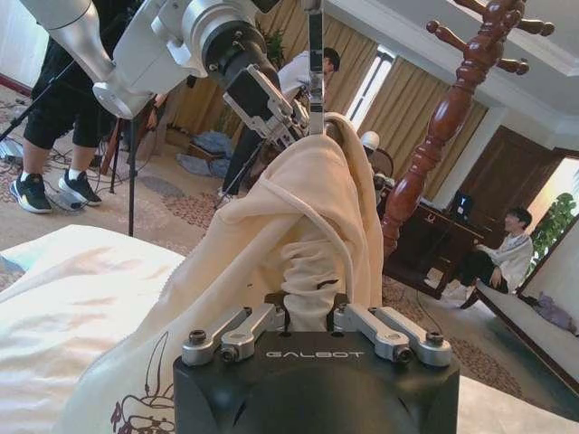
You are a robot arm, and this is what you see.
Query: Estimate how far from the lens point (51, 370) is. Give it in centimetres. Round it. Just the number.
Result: 45
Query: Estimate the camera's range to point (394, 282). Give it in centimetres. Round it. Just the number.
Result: 343
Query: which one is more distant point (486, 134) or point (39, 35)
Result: point (486, 134)
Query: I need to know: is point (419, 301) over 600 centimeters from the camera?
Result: No
